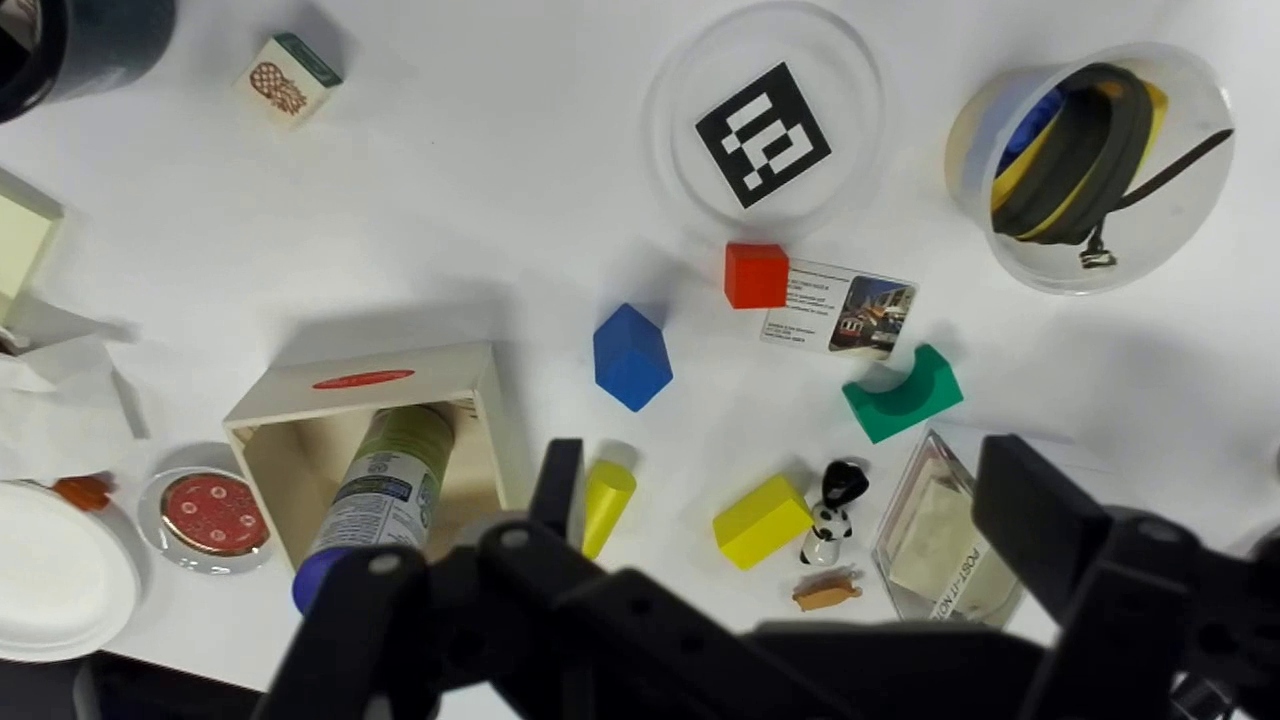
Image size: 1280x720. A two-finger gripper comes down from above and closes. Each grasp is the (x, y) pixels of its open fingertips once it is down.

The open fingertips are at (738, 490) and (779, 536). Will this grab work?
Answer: Yes

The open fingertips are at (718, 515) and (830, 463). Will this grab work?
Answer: No

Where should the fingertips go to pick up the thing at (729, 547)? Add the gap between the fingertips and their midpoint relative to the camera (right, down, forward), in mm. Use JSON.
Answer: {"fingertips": [[701, 535], [808, 479]], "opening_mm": 83, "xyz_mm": [74, 97, 498]}

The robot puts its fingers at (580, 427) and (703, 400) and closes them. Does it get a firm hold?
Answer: No

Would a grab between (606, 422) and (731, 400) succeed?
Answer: No

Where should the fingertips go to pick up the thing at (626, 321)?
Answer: [[565, 367], [695, 344]]

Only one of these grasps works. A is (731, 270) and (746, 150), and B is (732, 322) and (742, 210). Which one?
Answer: B

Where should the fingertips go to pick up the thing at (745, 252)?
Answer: [[708, 269], [796, 267]]

